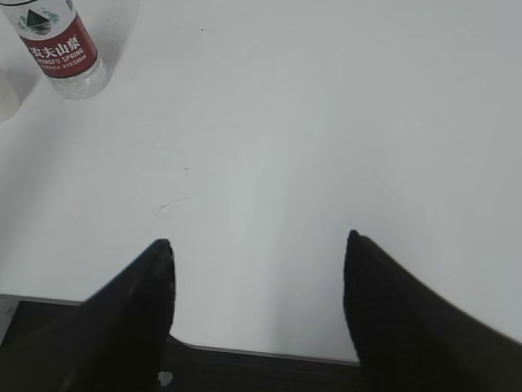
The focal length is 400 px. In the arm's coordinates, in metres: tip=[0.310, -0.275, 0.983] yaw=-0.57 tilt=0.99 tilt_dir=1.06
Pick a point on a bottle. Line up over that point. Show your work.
Bottle: at (59, 49)
Where the gripper would land: (277, 369)
Error right in the image ≈ -0.207 m
Error up in the image ≈ 0.290 m
Image right, in the arm's axes = (cos(yaw), sin(yaw)) = (cos(-0.57), sin(-0.57)) = (0.842, -0.540)
Image up, in the arm's axes = (-sin(yaw), cos(yaw)) = (0.540, 0.842)
Move = error right * image right + error up * image up = -0.207 * (0.842, -0.540) + 0.290 * (0.540, 0.842) = (-0.018, 0.356) m
New position = tip + move = (0.310, -0.275) + (-0.018, 0.356) = (0.292, 0.081) m
Distance to move = sqrt((-0.018)^2 + 0.356^2) = 0.356 m
Lined up before moving (within 0.02 m)? 0.356 >= 0.02, so no
